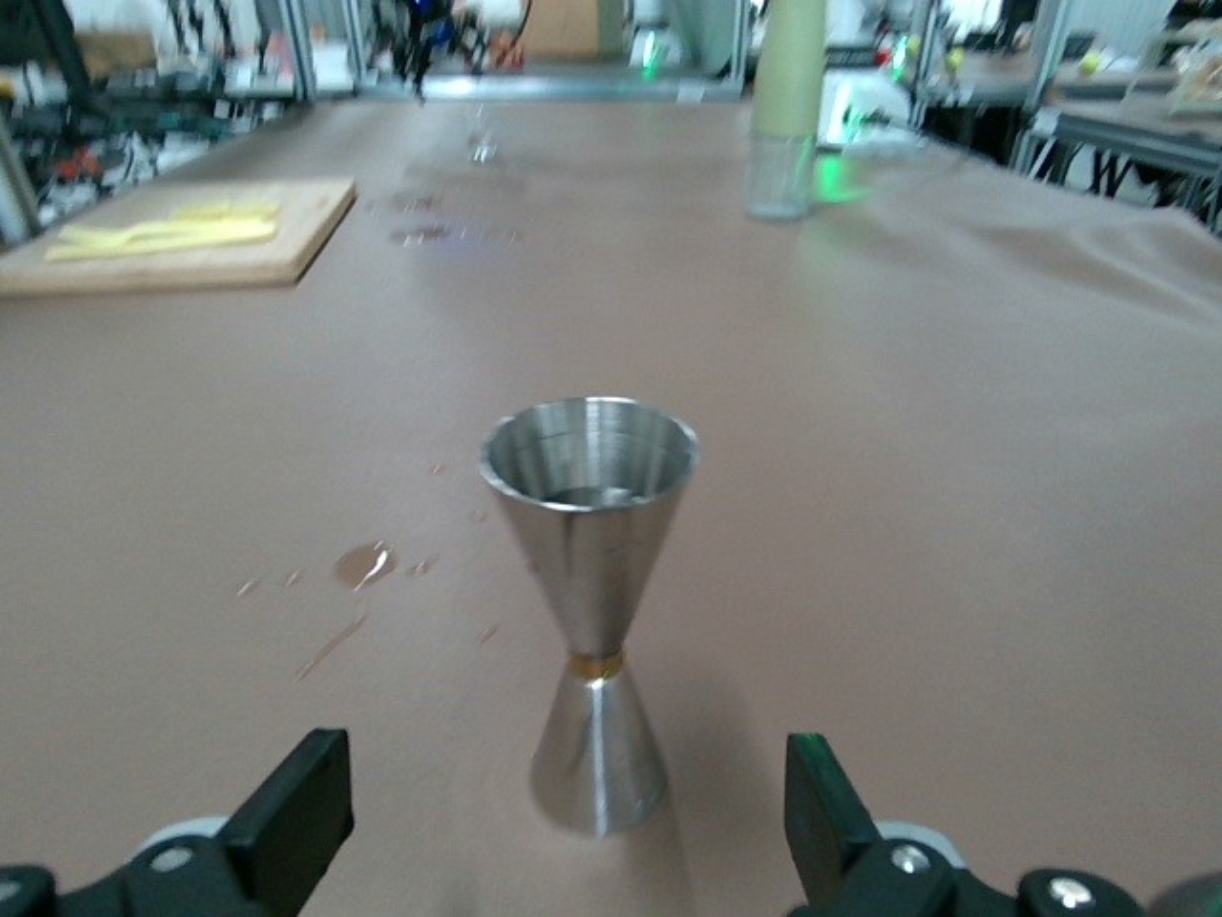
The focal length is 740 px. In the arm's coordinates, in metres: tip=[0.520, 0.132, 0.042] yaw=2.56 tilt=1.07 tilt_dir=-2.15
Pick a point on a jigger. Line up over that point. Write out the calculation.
Jigger: pixel (587, 476)
Going straight down, the gripper lands at: (582, 872)
Gap right in the image ≈ 0.005 m
Gap up in the image ≈ 0.040 m
Image right, in the arm's axes = (cos(yaw), sin(yaw)) = (cos(2.56), sin(2.56)) = (-0.836, 0.549)
Image up, in the arm's axes = (-sin(yaw), cos(yaw)) = (-0.549, -0.836)
Move = gap right × image right + gap up × image up = 0.005 × (-0.836, 0.549) + 0.040 × (-0.549, -0.836) = (-0.026, -0.031) m
New position = tip + move = (0.520, 0.132) + (-0.026, -0.031) = (0.494, 0.101) m
Length of the move = √((-0.026)² + (-0.031)²) = 0.040 m
Lined up before moving (within 0.02 m)? 0.040 ≥ 0.02, so no
